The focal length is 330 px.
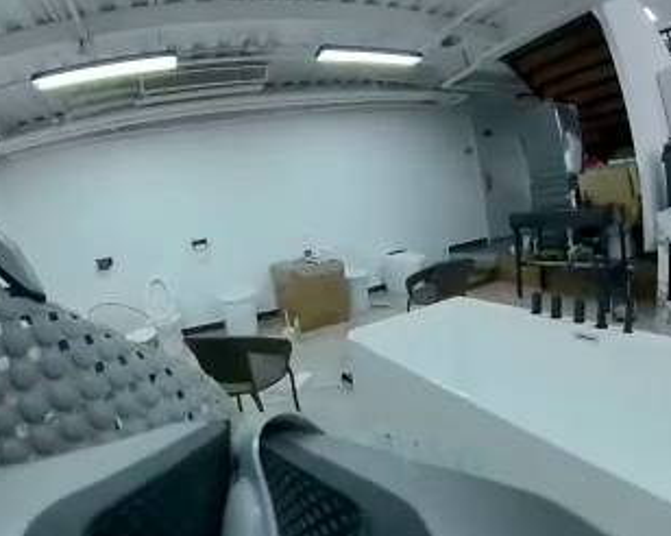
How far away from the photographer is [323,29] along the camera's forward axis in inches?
107.45

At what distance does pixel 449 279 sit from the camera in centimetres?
236.0

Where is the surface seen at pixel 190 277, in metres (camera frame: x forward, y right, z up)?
(3.478, -1.629, -0.117)

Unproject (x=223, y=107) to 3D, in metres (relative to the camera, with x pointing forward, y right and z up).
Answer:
(3.099, -1.107, 1.705)

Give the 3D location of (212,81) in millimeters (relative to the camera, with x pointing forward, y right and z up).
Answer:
(2702, -1080, 1788)

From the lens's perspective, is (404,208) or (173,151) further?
(404,208)

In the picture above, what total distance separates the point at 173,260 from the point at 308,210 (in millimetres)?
1746

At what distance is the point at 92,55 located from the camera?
6.412ft

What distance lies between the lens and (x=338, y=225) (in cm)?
424.6

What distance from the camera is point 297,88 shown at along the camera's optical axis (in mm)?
3612

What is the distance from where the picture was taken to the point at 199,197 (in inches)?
135.85

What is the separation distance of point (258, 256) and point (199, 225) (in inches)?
30.96

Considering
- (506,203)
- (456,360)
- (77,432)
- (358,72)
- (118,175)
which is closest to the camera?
(77,432)

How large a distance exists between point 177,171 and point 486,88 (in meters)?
4.32

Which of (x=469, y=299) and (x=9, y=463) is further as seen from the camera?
(x=469, y=299)

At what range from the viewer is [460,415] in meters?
0.92

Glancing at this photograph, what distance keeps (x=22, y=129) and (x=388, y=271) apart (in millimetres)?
4914

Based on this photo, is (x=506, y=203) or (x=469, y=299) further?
(x=506, y=203)

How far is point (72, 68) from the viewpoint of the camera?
5.395 ft

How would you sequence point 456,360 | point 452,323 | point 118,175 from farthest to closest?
point 118,175 > point 452,323 > point 456,360

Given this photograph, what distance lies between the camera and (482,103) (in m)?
5.22

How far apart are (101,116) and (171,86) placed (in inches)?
31.13

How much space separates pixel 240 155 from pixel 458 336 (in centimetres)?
318.6
